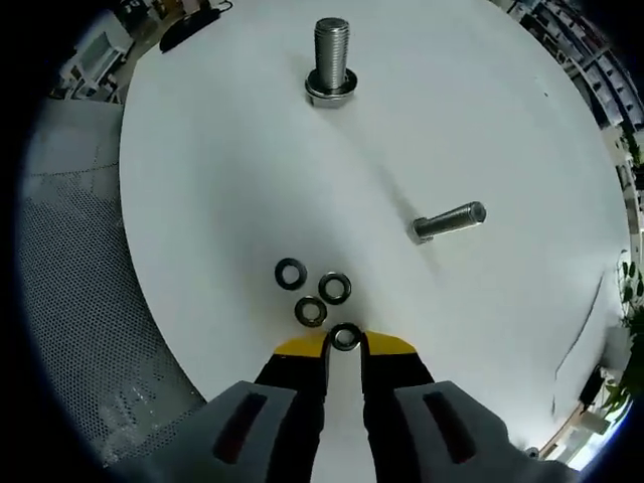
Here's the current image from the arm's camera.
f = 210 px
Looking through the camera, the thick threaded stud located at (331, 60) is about 3.6 in away.
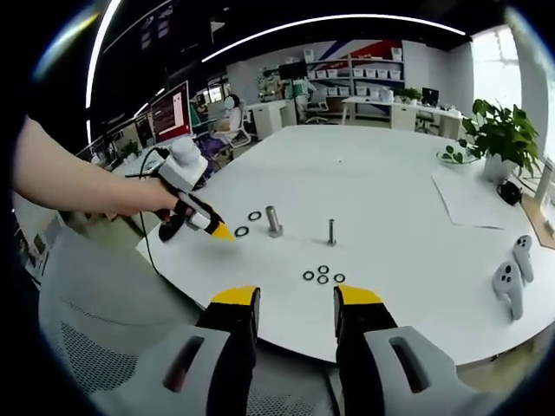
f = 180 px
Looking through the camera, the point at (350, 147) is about 28.8 in away.
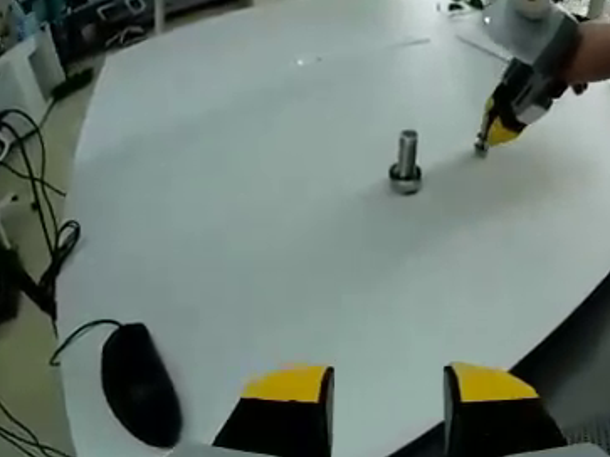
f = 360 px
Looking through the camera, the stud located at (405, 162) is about 13.5 in away.
